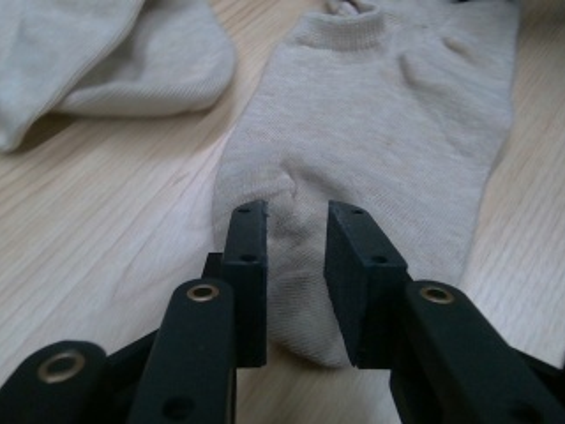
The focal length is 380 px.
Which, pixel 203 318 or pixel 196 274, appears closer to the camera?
pixel 203 318

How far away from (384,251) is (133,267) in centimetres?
7.5

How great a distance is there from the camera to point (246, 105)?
0.137 m

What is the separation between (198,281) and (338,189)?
0.054 meters

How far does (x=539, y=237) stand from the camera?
0.418 ft

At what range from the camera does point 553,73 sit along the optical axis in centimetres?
15.7

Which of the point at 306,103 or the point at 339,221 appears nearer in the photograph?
the point at 339,221

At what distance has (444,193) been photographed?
111mm

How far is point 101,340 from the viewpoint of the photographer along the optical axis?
0.103 meters

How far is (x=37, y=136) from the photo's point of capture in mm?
129

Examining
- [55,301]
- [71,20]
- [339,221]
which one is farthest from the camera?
[71,20]

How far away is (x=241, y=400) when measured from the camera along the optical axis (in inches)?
3.95

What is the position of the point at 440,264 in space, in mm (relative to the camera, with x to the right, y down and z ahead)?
(41, 13, 101)

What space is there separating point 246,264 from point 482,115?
9.7 cm

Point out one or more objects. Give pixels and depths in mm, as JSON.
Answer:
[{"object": "bunched sock", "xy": [80, 62], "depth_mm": 120}]

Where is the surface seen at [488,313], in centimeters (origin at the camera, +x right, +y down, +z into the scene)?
(6.0, 3.0, 11.6)

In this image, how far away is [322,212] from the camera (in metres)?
0.106

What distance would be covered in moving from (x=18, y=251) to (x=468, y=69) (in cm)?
16.2
